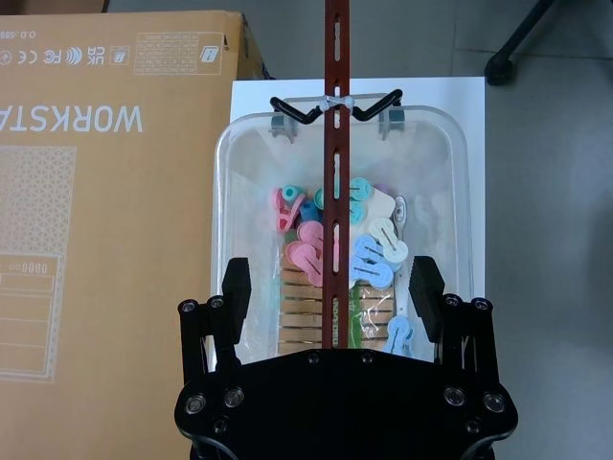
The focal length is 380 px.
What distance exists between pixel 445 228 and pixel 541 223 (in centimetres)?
84.7

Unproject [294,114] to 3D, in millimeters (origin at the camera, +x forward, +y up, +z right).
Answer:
(300, 93, -8)

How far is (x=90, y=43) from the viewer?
539 millimetres

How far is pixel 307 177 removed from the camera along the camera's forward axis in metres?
0.42

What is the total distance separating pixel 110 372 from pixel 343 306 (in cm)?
39.8

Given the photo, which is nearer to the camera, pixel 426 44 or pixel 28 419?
pixel 28 419

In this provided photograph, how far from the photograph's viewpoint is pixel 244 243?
0.37 meters

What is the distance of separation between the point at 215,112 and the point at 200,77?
57 mm

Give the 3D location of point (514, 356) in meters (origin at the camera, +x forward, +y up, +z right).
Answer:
(0.996, -0.338, 0.561)

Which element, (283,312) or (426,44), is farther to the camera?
(426,44)

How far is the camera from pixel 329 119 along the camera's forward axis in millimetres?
280

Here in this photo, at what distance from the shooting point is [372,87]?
1.510ft

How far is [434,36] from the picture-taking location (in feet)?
3.40

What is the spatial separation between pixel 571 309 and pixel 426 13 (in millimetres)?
890

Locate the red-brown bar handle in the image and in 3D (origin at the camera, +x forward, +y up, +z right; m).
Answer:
[332, 115], at (0.282, 0.086, 0.021)

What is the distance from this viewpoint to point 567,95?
0.96 metres

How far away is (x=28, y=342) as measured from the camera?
0.51m
